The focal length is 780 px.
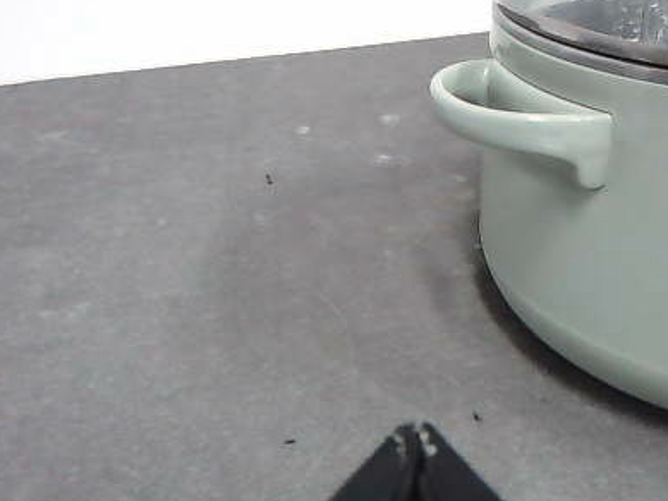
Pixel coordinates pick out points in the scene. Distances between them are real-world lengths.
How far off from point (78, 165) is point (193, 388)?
0.921 ft

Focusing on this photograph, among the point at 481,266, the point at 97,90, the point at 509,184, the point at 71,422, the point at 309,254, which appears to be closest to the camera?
the point at 509,184

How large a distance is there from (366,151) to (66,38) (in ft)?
1.147

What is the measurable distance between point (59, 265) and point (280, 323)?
0.469 ft

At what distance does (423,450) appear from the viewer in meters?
0.116

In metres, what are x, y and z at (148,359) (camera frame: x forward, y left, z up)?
(0.354, 0.082, -0.049)

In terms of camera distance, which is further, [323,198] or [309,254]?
[323,198]

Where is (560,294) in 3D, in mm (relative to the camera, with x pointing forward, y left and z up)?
(276, -82, -16)

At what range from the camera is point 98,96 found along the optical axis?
0.692 metres

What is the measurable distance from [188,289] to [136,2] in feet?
1.368

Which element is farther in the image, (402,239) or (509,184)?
(402,239)

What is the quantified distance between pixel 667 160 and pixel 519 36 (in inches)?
2.85

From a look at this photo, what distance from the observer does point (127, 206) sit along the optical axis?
0.493 meters

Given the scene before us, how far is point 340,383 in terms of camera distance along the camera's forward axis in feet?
1.062

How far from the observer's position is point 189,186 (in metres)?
0.513

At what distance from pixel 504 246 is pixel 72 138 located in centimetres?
40.7

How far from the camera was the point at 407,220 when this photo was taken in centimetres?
44.1

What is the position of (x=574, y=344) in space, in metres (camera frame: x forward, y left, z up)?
(0.280, -0.089, -0.035)

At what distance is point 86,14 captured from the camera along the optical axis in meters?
0.728

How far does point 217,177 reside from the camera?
519mm

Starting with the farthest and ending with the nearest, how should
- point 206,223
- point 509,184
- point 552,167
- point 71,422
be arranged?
point 206,223 → point 71,422 → point 509,184 → point 552,167

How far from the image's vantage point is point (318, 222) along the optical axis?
0.451 metres

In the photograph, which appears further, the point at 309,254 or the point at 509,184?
the point at 309,254
